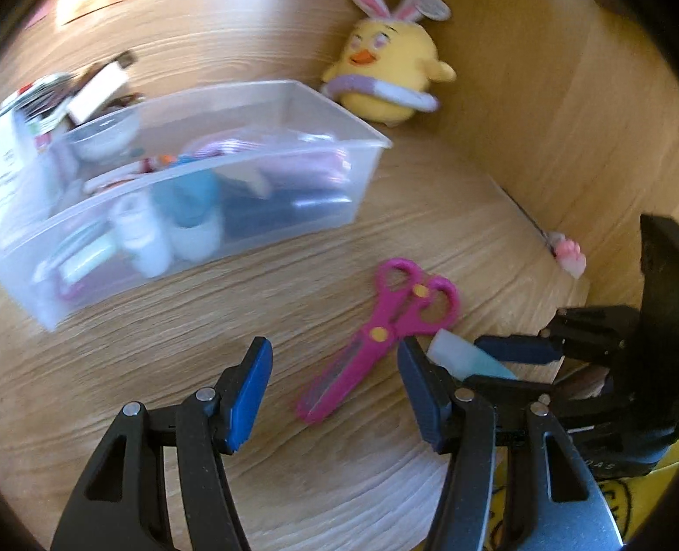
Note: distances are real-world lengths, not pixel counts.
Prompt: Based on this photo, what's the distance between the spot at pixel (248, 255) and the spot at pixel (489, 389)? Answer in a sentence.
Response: The 3D distance between the spot at pixel (248, 255) and the spot at pixel (489, 389) comes to 16.5 cm.

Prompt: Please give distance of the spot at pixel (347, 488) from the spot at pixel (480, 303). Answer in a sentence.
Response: The Euclidean distance from the spot at pixel (347, 488) to the spot at pixel (480, 303) measures 15.5 cm.

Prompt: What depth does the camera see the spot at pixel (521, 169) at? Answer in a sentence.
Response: The depth of the spot at pixel (521, 169) is 28.2 cm.

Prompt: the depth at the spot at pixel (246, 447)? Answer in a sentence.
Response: The z-distance from the camera to the spot at pixel (246, 447) is 10.2 cm.

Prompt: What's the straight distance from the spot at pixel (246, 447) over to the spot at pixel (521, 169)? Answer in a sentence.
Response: As the crow flies, the spot at pixel (246, 447) to the spot at pixel (521, 169) is 40.9 cm.

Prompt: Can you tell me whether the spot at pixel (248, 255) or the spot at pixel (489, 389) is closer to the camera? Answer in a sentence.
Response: Comparing the spot at pixel (248, 255) with the spot at pixel (489, 389), the nearer to the camera is the spot at pixel (489, 389).

